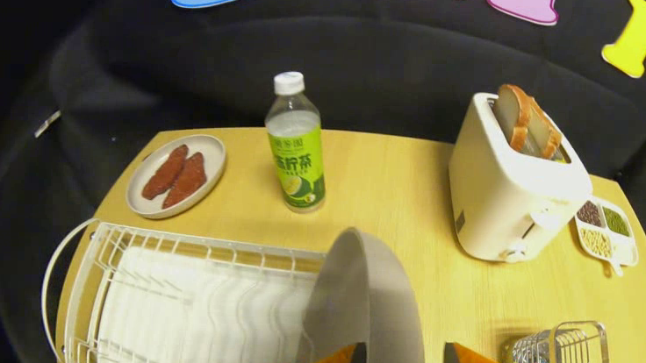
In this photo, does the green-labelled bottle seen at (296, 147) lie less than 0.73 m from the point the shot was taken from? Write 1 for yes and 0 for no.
1
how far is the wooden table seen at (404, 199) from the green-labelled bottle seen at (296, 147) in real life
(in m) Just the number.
0.182
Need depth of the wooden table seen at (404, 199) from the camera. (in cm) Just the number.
39.6
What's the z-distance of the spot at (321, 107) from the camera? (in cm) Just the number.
56.5
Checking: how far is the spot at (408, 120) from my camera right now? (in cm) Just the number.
55.0
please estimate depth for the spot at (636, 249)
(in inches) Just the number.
10.0
